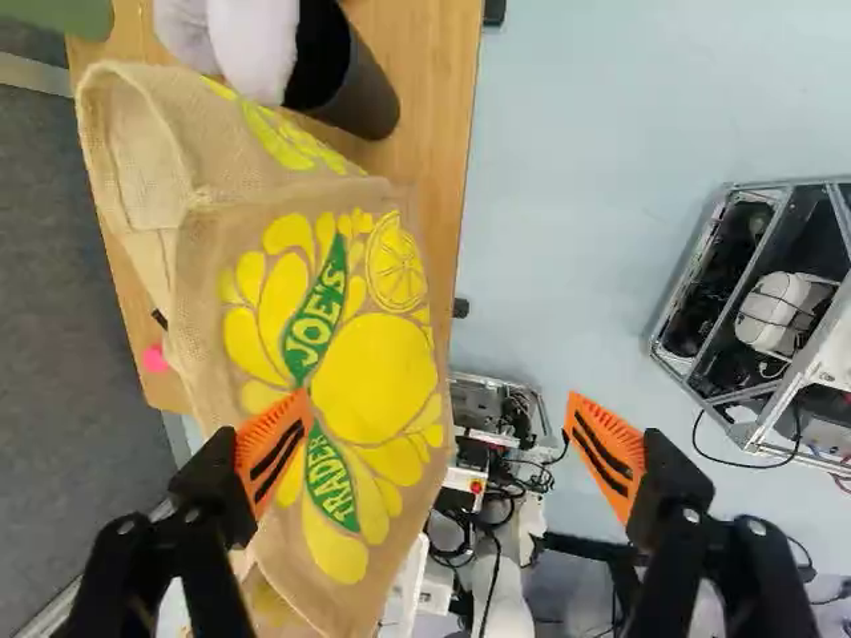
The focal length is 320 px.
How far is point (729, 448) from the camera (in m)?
1.219
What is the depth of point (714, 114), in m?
0.885
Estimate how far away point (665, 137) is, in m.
0.922
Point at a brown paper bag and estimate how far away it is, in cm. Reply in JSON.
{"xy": [275, 255], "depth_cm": 24.6}
